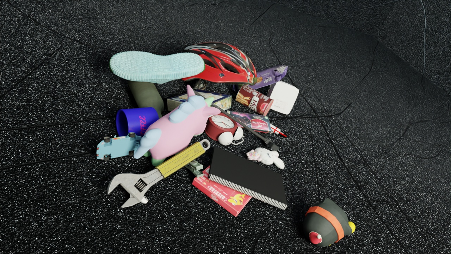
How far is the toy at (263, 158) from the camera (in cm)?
94.4
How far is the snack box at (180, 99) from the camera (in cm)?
99.6
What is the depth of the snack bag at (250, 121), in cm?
106.7
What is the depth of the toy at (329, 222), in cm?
76.3
